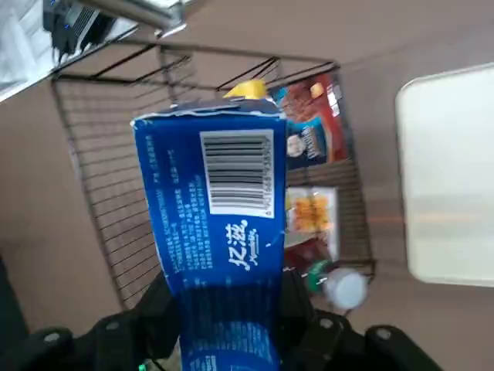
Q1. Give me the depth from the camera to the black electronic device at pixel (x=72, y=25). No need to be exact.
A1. I'd estimate 0.77m.

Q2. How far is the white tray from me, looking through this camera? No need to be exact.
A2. Looks like 0.51m.

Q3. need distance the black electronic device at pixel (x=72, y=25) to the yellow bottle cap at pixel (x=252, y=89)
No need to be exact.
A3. Best guess: 0.64m.

